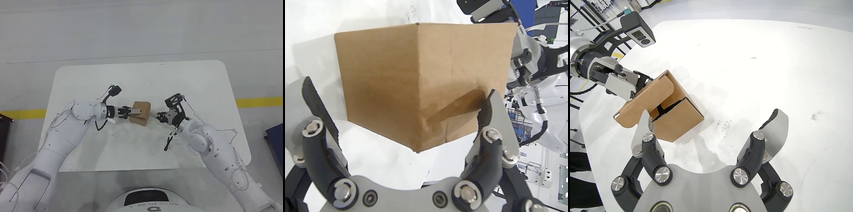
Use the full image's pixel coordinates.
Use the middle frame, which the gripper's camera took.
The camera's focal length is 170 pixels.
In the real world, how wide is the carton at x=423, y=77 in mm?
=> Something like 77 mm.
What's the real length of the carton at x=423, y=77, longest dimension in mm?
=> Around 137 mm, longest side.
